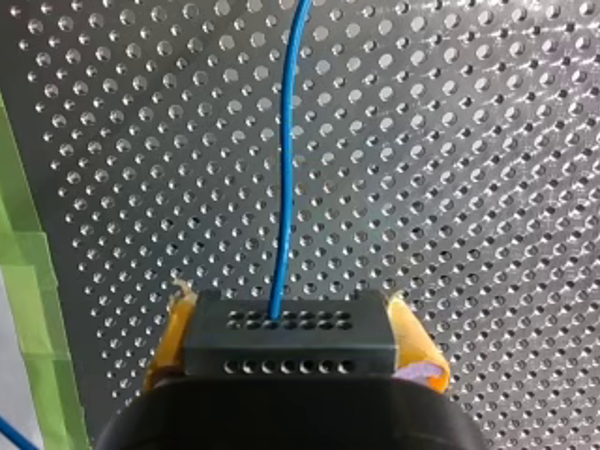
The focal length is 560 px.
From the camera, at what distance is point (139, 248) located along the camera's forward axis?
0.418 m

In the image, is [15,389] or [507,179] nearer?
[507,179]

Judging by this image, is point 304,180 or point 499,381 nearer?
point 304,180

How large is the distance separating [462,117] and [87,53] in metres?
0.247

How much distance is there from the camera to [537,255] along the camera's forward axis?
1.367 feet

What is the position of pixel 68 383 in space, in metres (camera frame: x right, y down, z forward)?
(-0.195, 0.134, 0.468)

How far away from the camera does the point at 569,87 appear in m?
0.370

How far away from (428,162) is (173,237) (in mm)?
190

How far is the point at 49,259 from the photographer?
1.386ft

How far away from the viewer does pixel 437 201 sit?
0.401 metres

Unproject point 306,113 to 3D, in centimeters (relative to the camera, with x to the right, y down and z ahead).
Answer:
(0.4, -7.4, 37.7)

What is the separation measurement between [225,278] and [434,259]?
156 millimetres

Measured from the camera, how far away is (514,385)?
1.517ft

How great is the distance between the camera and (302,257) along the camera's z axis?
419mm

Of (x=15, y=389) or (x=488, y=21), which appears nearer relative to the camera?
(x=488, y=21)

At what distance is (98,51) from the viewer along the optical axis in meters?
0.363

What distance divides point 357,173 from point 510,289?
14.9 centimetres
